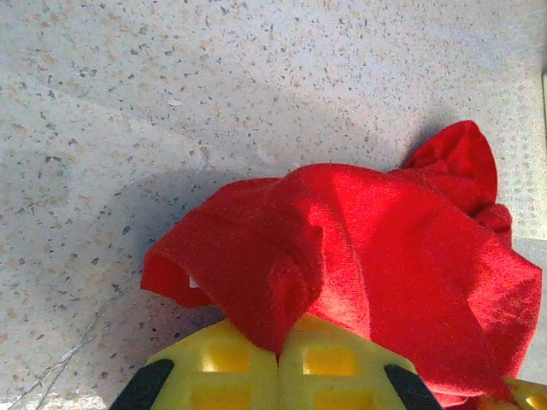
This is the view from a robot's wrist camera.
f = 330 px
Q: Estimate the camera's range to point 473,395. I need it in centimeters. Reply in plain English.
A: Measured from the camera, point 473,395 is 20.5 centimeters away.
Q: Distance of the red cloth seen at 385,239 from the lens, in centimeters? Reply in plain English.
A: The red cloth seen at 385,239 appears at a camera distance of 18.8 centimeters.
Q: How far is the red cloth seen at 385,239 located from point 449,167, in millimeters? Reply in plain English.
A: Straight-line distance, the red cloth seen at 385,239 to point 449,167: 159 millimeters.
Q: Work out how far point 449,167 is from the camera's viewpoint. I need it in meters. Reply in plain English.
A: In this image, the depth of point 449,167 is roughly 0.302 meters.
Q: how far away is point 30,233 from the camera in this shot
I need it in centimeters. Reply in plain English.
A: The camera sees point 30,233 at a depth of 13.2 centimeters.
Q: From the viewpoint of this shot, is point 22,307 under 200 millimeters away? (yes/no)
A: yes
